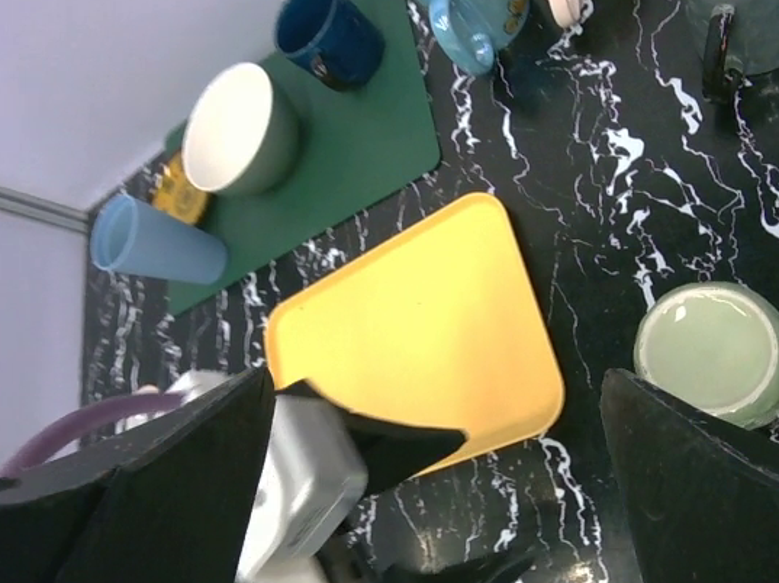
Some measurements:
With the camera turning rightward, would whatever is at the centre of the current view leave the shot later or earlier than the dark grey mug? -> earlier
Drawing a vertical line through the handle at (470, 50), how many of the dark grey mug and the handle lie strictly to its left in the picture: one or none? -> none
